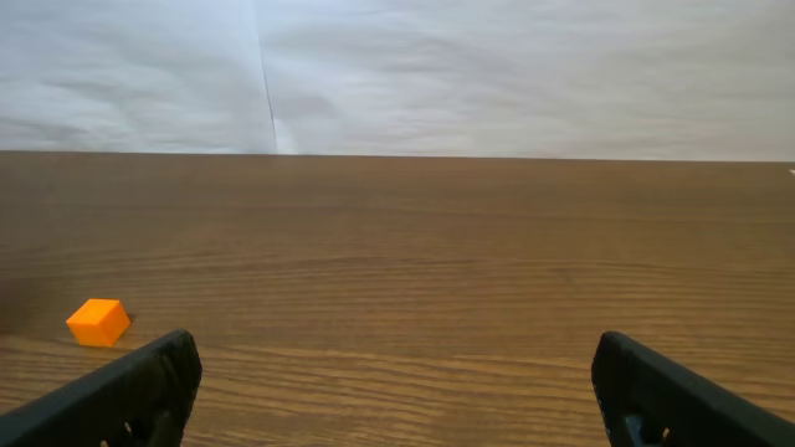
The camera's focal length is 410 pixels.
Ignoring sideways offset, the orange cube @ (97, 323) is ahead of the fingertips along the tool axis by 16.2 cm.
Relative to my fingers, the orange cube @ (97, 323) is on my left.
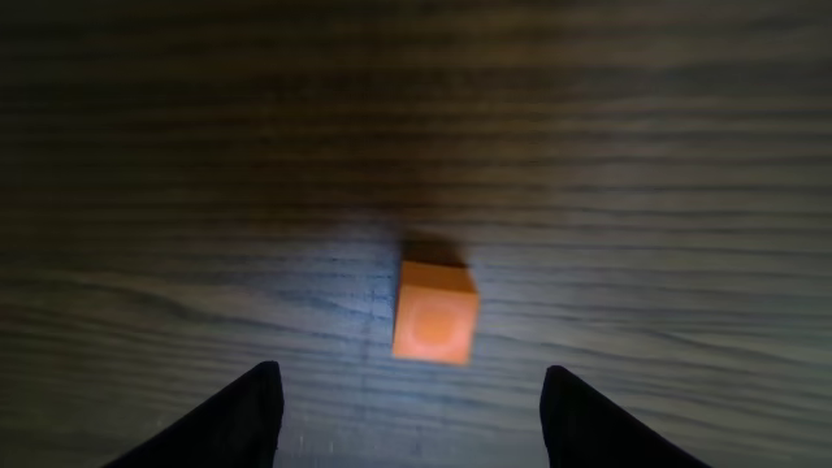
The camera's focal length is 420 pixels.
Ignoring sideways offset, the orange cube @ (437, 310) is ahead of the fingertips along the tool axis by 3.9 cm.
